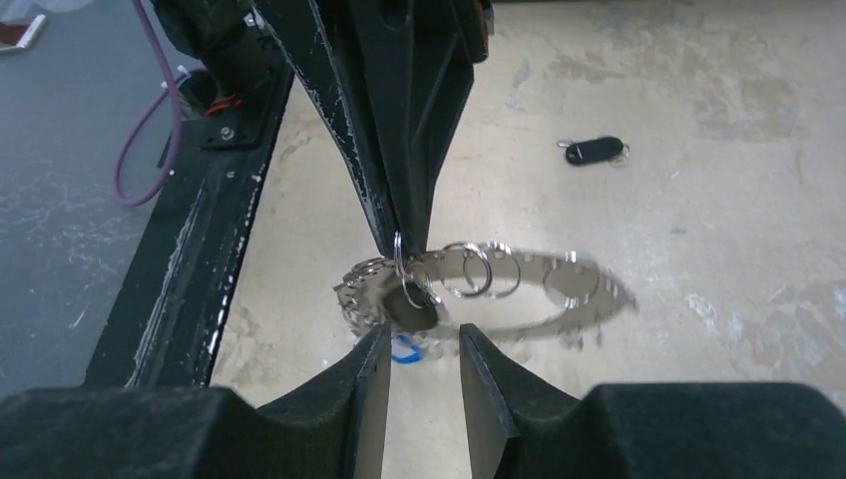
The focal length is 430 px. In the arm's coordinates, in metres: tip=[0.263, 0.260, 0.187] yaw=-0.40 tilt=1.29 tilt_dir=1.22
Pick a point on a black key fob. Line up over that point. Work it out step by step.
Black key fob: pixel (598, 150)
Spot straight below the gripper: (470, 396)
Offset right in the picture ≈ 0.119 m
Offset up in the picture ≈ 0.199 m
Picture right, in the arm's axes = (cos(yaw), sin(yaw)) = (cos(-0.40), sin(-0.40)) = (0.921, -0.389)
Picture up, in the arm's axes = (-sin(yaw), cos(yaw)) = (0.389, 0.921)
Move = offset right × picture right + offset up × picture up = 0.119 × (0.921, -0.389) + 0.199 × (0.389, 0.921) = (0.187, 0.137) m
Goal = tip + move = (0.263, 0.260) + (0.187, 0.137) = (0.450, 0.397) m
Distance to move = √(0.187² + 0.137²) = 0.232 m
Lined up to begin with (within 0.02 m)? 0.232 ≥ 0.02, so no
